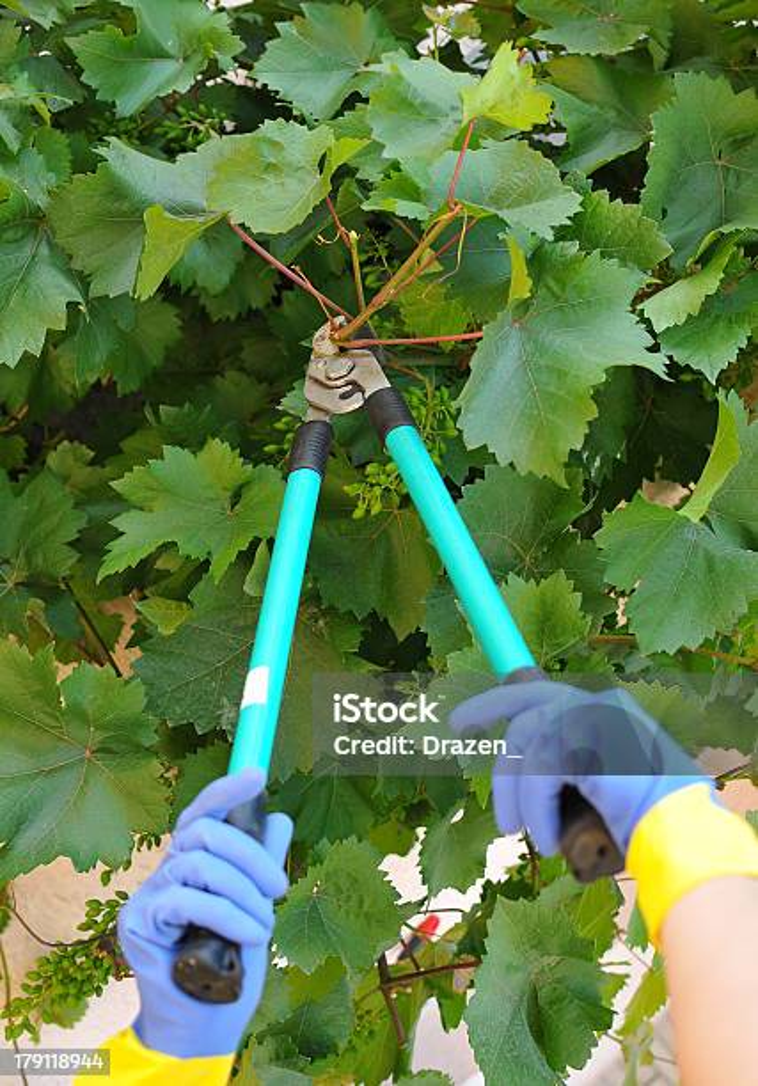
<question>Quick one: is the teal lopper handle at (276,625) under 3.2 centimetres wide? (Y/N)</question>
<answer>Y</answer>
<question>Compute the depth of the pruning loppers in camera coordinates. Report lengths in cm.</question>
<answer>approximately 106.8 centimetres</answer>
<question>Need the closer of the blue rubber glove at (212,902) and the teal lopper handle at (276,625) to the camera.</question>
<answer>the blue rubber glove</answer>
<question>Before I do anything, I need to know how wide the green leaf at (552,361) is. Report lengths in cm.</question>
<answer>approximately 11.9 centimetres</answer>
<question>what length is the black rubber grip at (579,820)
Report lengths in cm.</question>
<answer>approximately 11.8 centimetres</answer>
